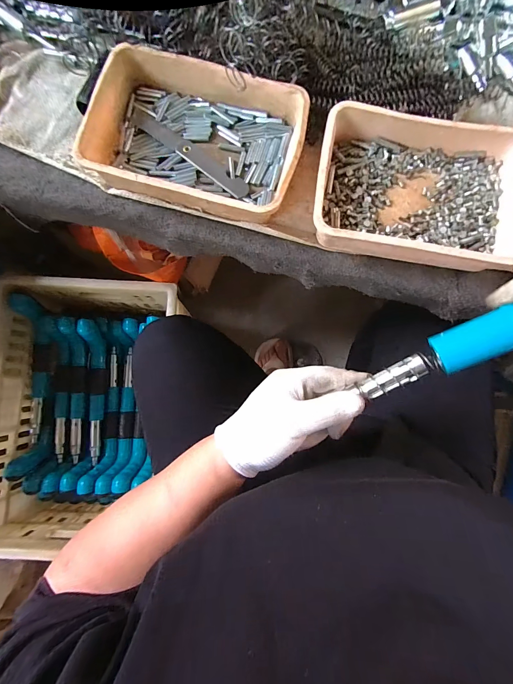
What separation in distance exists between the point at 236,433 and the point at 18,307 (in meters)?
0.629

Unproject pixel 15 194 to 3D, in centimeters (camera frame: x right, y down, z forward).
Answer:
(-26.2, -16.0, 33.7)

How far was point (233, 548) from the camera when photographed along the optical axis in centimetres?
20.2

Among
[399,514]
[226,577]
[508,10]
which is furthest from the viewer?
[508,10]

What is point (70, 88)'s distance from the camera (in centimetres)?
34.3

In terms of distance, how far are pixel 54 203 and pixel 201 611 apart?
1.279 feet

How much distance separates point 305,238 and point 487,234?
18.4 cm

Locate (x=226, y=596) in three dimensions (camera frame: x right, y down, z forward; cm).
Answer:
(-1.7, 14.8, 18.0)

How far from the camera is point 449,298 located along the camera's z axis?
32.1cm

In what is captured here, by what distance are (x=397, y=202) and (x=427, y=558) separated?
1.026 ft

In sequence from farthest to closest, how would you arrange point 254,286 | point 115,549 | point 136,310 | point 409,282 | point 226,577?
point 254,286 > point 136,310 > point 409,282 > point 115,549 > point 226,577

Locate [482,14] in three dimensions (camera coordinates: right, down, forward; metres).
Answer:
(0.260, -0.375, 0.355)

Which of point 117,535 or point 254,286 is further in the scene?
point 254,286

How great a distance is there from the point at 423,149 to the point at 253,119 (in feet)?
0.605

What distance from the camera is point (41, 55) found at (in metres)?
0.341

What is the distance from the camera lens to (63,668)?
0.163m

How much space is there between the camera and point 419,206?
12.75 inches

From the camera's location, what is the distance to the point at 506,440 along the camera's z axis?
0.630m

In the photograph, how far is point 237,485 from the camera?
0.890 ft

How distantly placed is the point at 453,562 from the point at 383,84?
41.5cm

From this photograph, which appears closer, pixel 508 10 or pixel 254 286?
pixel 508 10

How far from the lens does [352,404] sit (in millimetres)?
240

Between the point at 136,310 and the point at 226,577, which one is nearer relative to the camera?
the point at 226,577
